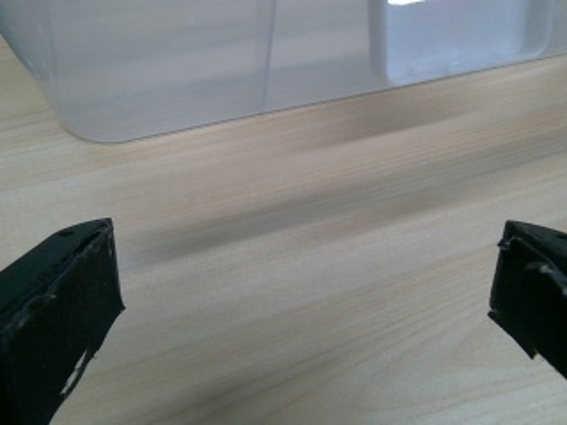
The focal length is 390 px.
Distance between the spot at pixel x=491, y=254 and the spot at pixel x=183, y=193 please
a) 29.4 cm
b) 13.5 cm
b)
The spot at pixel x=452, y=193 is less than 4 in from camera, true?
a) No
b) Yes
a)
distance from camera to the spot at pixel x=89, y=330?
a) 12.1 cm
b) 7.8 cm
b)
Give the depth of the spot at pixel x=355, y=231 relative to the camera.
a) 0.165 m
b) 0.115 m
a)
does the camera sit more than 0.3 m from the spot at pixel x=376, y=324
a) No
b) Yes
a)
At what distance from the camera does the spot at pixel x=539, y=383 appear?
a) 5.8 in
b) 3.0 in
a)
